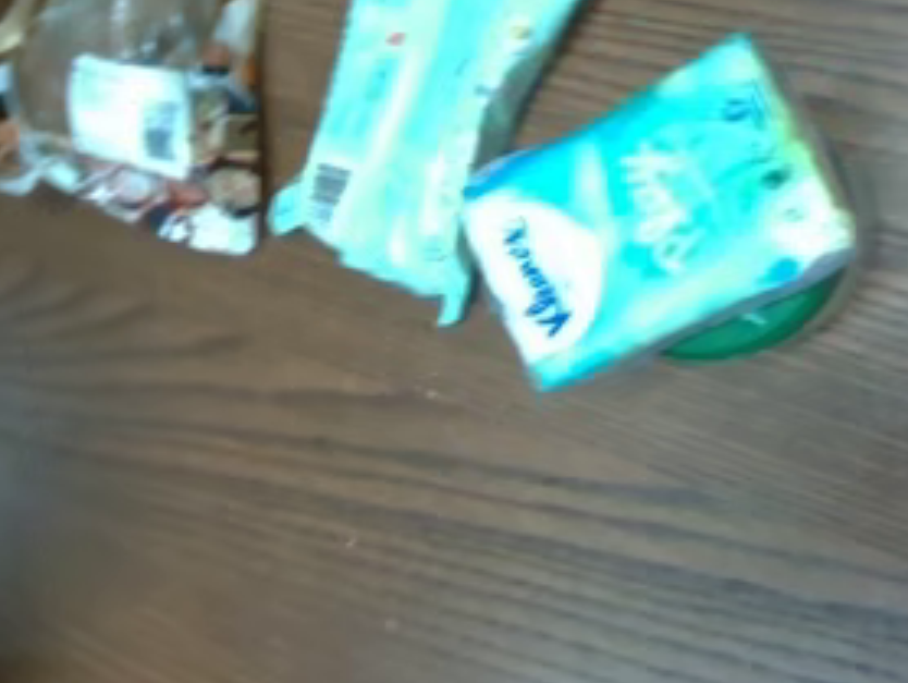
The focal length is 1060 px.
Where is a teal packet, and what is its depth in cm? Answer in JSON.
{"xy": [462, 1], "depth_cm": 33.5}
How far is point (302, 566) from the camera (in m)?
0.39
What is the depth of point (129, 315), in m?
0.43
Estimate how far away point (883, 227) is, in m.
0.30
